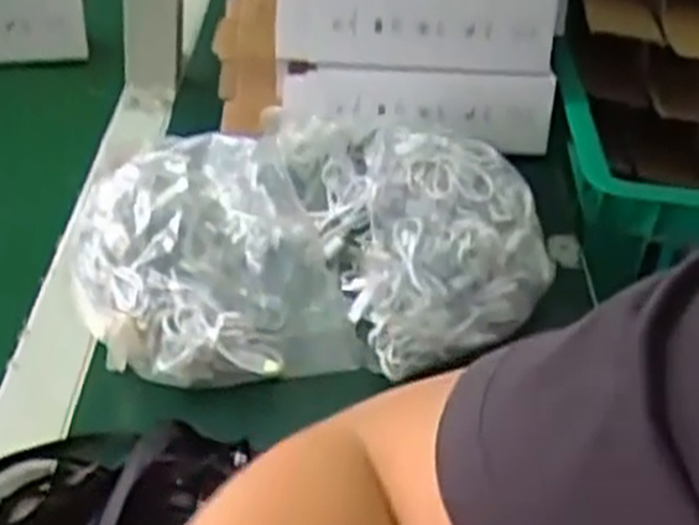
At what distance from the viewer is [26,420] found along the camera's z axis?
2.590 feet

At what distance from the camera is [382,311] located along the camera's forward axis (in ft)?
1.823

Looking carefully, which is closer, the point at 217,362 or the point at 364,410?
the point at 364,410

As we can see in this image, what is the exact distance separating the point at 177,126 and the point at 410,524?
0.537 meters

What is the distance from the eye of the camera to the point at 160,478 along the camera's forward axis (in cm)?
45.4

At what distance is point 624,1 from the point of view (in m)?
0.740

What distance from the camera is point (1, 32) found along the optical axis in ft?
2.580

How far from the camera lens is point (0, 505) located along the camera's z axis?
1.432 feet

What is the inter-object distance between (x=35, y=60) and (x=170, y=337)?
404mm

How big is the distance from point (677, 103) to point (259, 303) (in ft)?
1.281

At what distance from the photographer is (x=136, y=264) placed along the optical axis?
0.529 meters

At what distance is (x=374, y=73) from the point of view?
0.708 m

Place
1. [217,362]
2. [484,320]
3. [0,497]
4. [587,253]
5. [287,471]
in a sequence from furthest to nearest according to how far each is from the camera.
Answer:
[587,253]
[484,320]
[217,362]
[0,497]
[287,471]

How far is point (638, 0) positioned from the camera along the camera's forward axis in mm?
756

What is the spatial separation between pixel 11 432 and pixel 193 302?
1.187 feet

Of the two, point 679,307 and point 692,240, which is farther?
point 692,240

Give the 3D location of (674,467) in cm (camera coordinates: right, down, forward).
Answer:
(7.8, 4.9, 23.9)

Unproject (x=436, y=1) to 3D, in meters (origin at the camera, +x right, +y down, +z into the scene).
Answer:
(0.061, -0.184, 0.690)

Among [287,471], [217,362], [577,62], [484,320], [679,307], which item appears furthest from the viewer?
[577,62]

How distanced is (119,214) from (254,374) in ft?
0.413

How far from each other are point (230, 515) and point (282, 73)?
1.601 feet

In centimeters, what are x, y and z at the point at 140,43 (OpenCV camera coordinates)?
(-17.1, -17.9, 79.1)

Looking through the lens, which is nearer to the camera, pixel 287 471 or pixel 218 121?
pixel 287 471
